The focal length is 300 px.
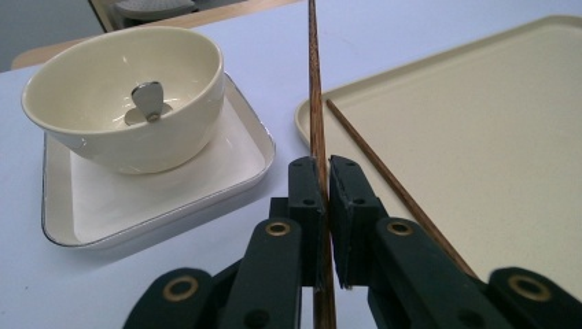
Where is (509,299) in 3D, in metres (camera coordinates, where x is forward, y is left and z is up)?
(0.053, -0.039, -0.024)

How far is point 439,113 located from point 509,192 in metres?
0.086

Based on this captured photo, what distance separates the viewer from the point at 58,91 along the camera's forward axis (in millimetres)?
199

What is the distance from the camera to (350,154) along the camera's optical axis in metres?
0.227

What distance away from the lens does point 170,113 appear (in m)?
0.161

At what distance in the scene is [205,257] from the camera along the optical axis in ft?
0.588

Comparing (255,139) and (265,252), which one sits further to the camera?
(255,139)

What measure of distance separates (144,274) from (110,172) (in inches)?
3.53

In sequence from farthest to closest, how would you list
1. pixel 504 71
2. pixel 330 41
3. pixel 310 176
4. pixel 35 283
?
pixel 330 41 > pixel 504 71 > pixel 35 283 > pixel 310 176

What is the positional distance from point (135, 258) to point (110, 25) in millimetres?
1319

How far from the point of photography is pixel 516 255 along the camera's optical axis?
0.570 ft

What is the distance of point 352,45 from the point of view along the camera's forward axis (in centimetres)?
33.6

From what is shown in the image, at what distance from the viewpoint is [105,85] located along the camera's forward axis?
0.753 ft

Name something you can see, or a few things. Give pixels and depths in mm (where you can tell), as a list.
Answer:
- square white dish (158, 199): 203 mm
- metal spoon (147, 103)

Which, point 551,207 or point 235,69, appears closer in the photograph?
point 551,207

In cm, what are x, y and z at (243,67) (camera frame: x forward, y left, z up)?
(31.1, 5.0, 10.1)

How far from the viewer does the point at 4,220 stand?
19.8 centimetres

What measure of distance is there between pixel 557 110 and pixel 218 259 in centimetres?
30.3
